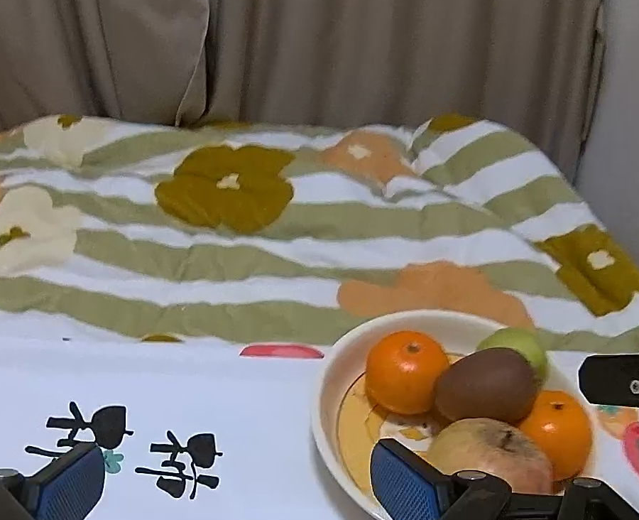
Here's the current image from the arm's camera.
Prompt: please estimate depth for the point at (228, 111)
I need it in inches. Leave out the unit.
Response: 49.8

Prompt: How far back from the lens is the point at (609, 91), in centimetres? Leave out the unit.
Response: 121.3

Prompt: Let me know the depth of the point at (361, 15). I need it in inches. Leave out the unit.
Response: 47.9

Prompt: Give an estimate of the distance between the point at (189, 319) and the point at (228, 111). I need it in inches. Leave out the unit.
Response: 28.3

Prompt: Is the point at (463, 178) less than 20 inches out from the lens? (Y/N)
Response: N.

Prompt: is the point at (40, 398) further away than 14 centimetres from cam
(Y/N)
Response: Y.

